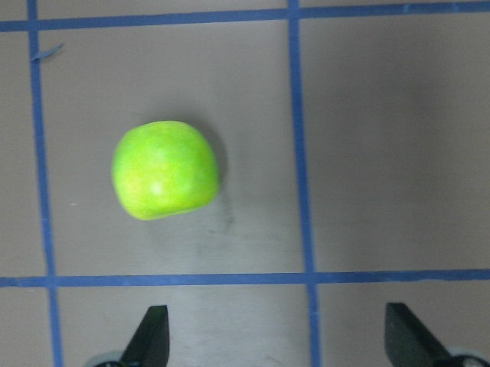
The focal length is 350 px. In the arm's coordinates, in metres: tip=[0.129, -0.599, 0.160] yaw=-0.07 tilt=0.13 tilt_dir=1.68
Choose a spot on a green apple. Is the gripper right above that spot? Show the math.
Green apple: at (165, 173)
Where the gripper would land: (266, 250)
Gap right in the picture ≈ -0.072 m
Gap up in the picture ≈ 0.068 m
Picture right, in the arm's axes = (cos(yaw), sin(yaw)) = (cos(-0.07), sin(-0.07)) = (0.998, -0.070)
Picture up, in the arm's axes = (-sin(yaw), cos(yaw)) = (0.070, 0.998)
Move = gap right · picture right + gap up · picture up = -0.072 · (0.998, -0.070) + 0.068 · (0.070, 0.998) = (-0.067, 0.073) m
New position = tip + move = (0.129, -0.599) + (-0.067, 0.073) = (0.062, -0.526) m
Distance to move = √((-0.067)² + 0.073²) = 0.099 m
Lined up (within 0.02 m)? 0.099 ≥ 0.02, so no
